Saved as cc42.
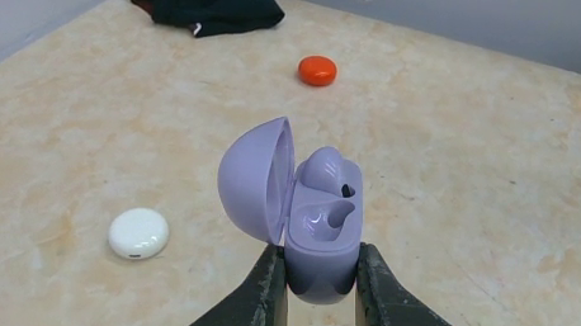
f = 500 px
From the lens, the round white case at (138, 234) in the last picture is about 41.2 centimetres away.
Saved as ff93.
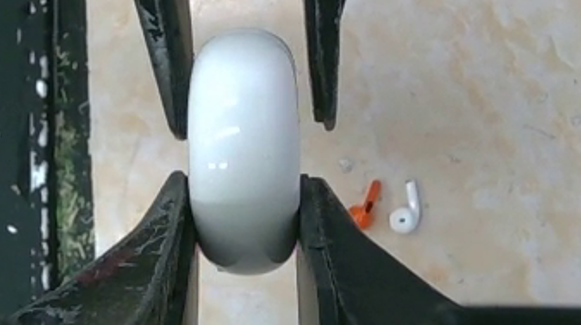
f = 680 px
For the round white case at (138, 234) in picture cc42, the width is 4.9 centimetres.
